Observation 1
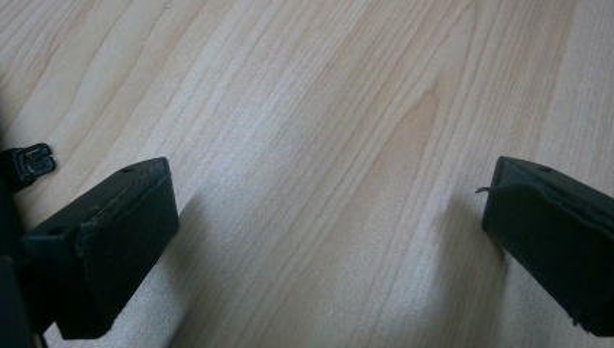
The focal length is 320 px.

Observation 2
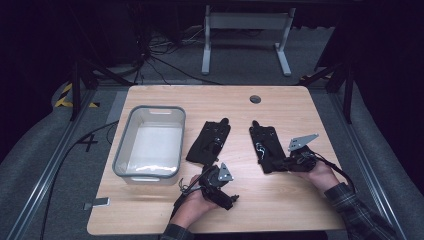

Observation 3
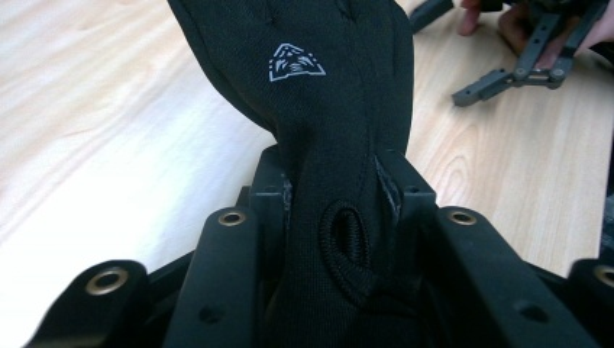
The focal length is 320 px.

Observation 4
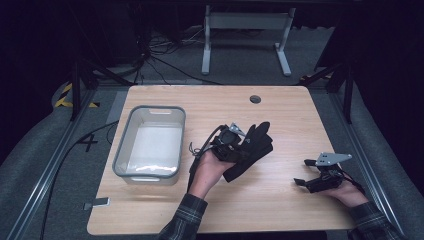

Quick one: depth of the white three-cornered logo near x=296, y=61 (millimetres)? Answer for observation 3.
102 millimeters.
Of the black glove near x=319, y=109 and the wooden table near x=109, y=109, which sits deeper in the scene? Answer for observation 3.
The wooden table.
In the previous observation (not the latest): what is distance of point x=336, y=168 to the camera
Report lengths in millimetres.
90 millimeters.
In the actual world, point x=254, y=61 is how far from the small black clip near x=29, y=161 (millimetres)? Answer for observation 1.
81 millimeters.
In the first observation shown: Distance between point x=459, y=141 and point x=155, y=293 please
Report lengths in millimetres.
106 millimeters.
